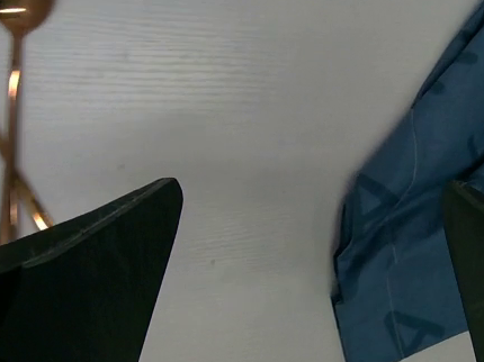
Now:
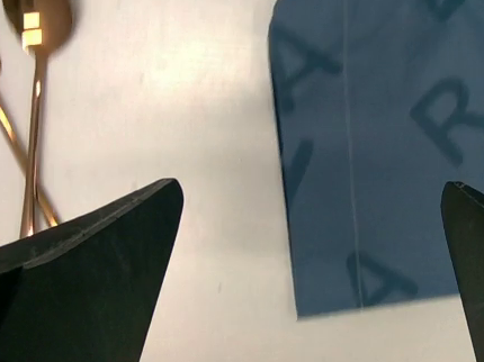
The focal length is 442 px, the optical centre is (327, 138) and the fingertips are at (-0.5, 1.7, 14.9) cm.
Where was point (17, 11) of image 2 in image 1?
out of view
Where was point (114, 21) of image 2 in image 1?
out of view
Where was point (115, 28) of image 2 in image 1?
[97, 6]
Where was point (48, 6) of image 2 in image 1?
out of view
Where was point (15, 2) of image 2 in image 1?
out of view
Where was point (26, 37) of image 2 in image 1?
[4, 11]
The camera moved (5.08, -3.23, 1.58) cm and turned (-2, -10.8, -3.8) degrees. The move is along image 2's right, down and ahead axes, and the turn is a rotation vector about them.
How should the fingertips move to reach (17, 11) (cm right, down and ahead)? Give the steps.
Same point in image 1: out of view, so can't triangulate
Depth ≈ 25.5 cm
Right of the camera ≈ -18.2 cm
Down from the camera ≈ -7.4 cm
Offset = (right, down, depth) - fingertips = (-18.2, -7.4, 25.5) - (-0.5, 1.7, 14.9) = (-17.7, -9.1, 10.6) cm
If I closed now, would that point be between the fingertips? no
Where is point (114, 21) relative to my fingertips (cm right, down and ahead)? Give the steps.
Same point in image 1: out of view, so can't triangulate
Depth ≈ 28.3 cm
Right of the camera ≈ -13.8 cm
Down from the camera ≈ -7.6 cm
Offset = (right, down, depth) - fingertips = (-13.8, -7.6, 28.3) - (-0.5, 1.7, 14.9) = (-13.3, -9.3, 13.4) cm
If I closed now, would that point be between the fingertips? no
